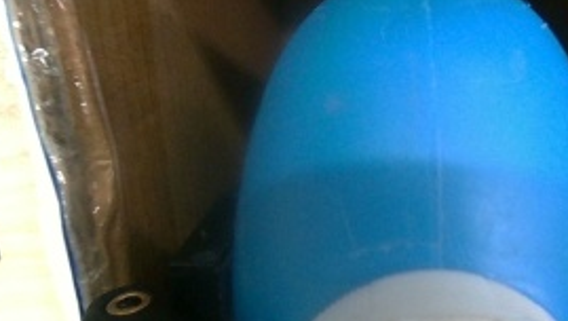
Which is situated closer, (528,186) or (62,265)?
(528,186)

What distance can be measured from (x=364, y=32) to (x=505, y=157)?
3.1cm

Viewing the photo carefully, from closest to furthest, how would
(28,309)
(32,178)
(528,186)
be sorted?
(528,186) < (32,178) < (28,309)

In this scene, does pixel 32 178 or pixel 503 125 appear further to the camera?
pixel 32 178

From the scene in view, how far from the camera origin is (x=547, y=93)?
70 millimetres

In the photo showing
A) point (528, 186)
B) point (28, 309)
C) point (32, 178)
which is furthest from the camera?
point (28, 309)

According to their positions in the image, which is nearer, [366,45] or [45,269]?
[366,45]

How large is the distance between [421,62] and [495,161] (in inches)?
0.76

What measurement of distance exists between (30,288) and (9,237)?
3.3cm

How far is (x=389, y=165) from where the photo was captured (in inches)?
2.63

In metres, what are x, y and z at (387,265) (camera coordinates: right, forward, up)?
(0.015, 0.065, -0.015)

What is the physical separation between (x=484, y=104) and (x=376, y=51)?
1.9 cm

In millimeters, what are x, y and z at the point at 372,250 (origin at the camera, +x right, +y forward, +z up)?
(13, 66, -13)

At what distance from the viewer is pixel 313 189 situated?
70 mm

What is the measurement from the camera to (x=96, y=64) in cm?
6.7

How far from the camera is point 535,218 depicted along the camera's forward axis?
0.065 meters

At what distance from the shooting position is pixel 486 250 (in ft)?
0.207

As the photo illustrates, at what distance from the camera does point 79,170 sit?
0.065 m

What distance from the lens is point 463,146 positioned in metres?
0.066

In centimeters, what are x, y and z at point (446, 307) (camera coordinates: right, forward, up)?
(2.2, 5.8, -2.0)

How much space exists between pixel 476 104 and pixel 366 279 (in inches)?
1.24

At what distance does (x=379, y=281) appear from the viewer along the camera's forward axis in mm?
65
